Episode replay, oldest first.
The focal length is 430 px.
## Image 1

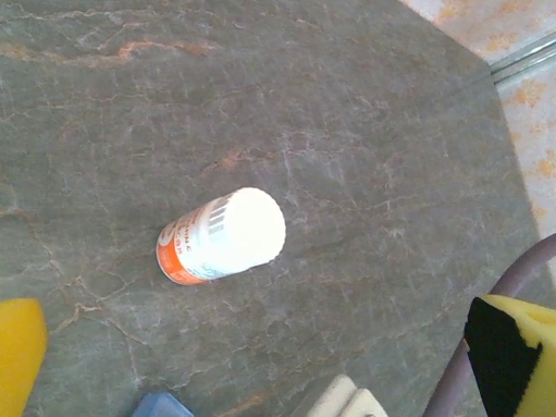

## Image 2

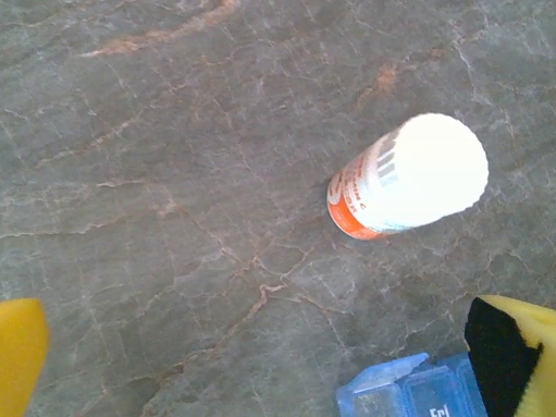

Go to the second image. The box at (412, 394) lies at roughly 200mm from the camera.
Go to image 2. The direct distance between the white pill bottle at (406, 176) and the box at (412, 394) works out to 110mm.
